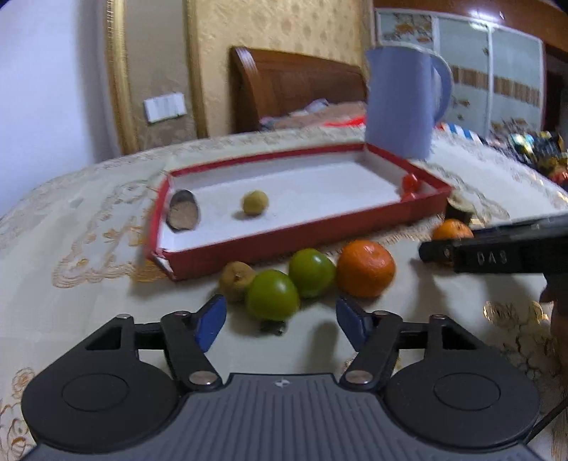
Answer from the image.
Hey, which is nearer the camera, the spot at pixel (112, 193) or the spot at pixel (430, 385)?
The spot at pixel (430, 385)

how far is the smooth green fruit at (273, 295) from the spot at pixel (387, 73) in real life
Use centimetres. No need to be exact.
46 centimetres

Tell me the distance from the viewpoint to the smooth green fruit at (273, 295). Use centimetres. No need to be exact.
16 centimetres

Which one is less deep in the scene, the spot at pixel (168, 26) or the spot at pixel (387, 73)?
The spot at pixel (387, 73)

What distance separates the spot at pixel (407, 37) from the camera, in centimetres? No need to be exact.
251 centimetres

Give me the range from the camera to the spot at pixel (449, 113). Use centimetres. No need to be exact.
272 centimetres

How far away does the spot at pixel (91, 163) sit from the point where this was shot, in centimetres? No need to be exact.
77 centimetres

